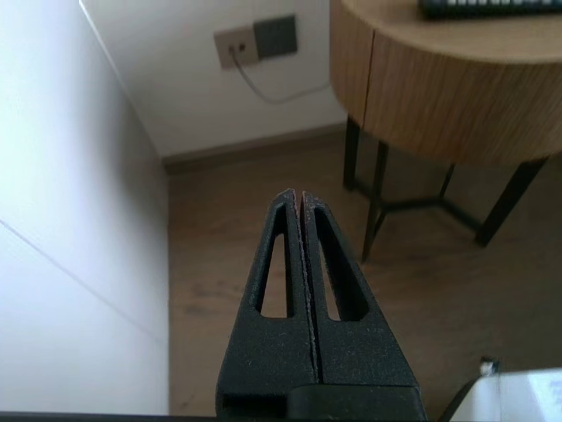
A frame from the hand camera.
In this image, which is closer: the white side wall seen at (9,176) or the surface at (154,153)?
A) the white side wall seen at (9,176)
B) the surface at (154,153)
A)
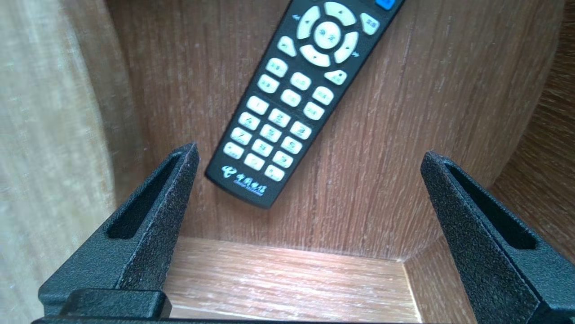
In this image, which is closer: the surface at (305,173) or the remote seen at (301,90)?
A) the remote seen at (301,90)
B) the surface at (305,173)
A)
